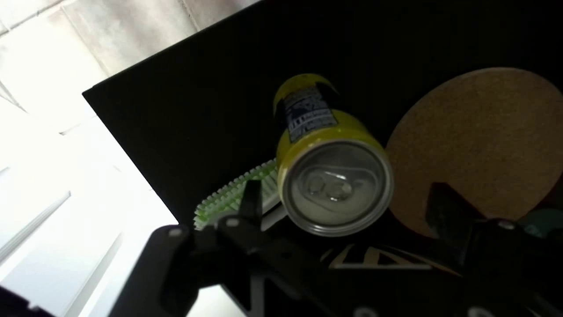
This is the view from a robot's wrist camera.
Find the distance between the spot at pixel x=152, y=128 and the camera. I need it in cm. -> Around 28.3 centimetres.
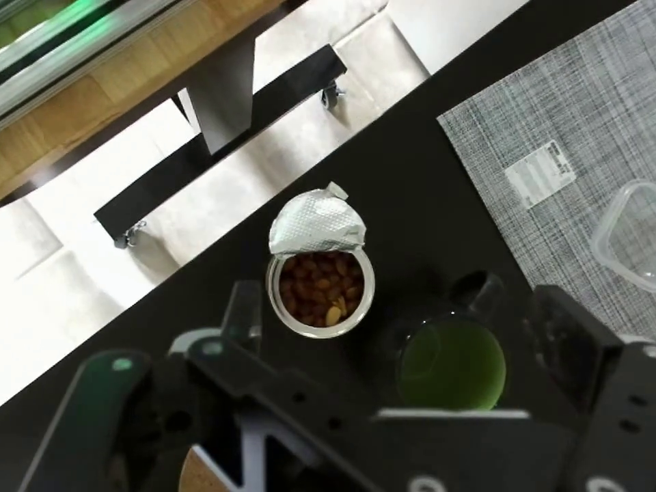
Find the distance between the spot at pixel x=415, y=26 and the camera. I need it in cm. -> Around 126.4 centimetres.
